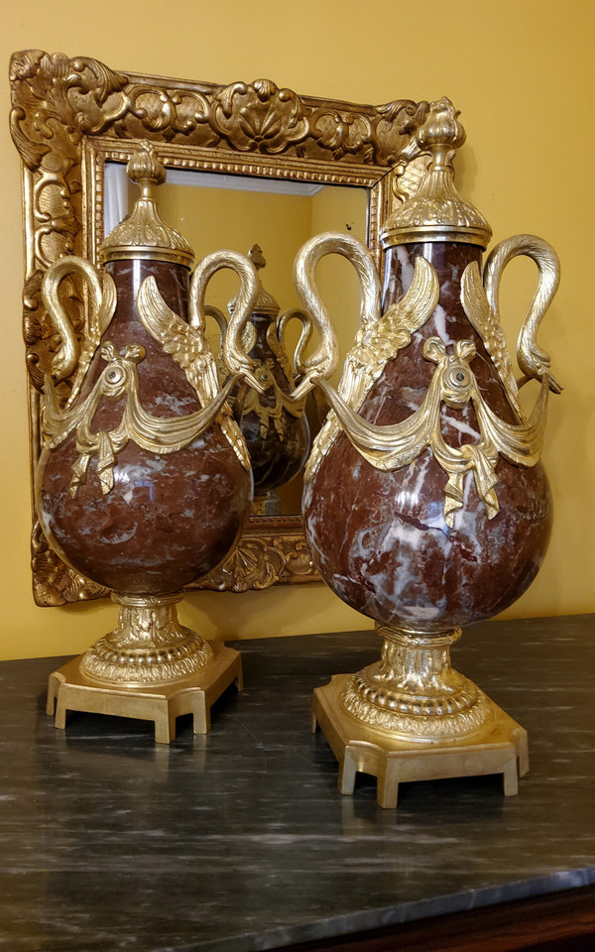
- From where this photo was taken, how far away is the domed gilt lid located at 438,190? Answer in inches.
- Close to 35.8 in.
- From where this photo was taken, how far away is the gilded pedestal foot located at 416,754? Answer in inches.
- Close to 35.1 in.
- From where this photo was taken, how far away is the red marble vase located at 428,471? Answer in inches.
- Close to 34.0 in.
- From where this photo was taken, how far away is point 75,7? Answer in inches.
- Close to 44.3 in.
- From where this photo was taken, how far away is the carved gilt mirror frame? Answer in inches.
- Close to 45.7 in.
- From where this photo was taken, how far away is point 534,148? Answer in inches.
- Close to 51.8 in.
